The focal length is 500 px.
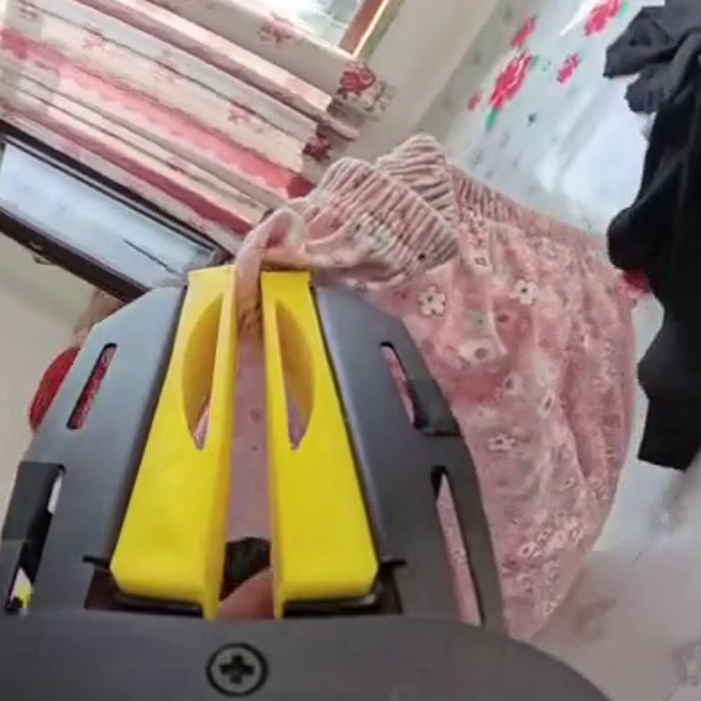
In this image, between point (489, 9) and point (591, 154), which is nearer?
point (591, 154)

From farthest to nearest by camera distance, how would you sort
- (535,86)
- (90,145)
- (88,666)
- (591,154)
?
(90,145) → (535,86) → (591,154) → (88,666)

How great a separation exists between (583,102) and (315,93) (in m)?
1.612

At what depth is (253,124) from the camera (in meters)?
2.696

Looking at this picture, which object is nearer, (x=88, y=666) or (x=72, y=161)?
(x=88, y=666)

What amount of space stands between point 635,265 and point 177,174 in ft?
9.181

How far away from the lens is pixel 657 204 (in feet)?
2.476

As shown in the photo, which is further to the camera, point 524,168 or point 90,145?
point 90,145

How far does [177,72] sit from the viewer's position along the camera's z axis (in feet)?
8.122

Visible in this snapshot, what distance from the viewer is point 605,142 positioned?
1.197 m

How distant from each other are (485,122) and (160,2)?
1.864 metres

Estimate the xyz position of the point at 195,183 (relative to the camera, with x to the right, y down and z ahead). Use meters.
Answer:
(-0.960, -1.062, 2.933)

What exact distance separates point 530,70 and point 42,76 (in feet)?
9.579

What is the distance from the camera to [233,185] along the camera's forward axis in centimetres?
289.5

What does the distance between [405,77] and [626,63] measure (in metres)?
1.511

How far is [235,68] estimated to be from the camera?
2436mm

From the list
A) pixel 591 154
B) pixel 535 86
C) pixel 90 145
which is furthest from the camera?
pixel 90 145

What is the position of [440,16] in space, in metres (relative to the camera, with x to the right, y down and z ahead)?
(0.548, -1.642, 2.196)

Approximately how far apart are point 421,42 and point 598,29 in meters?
1.155

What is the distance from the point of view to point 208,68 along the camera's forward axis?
2465 mm

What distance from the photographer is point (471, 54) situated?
224.6 centimetres

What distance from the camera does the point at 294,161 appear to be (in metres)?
2.814

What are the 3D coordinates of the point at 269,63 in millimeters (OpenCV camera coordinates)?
(-385, -1564, 2418)
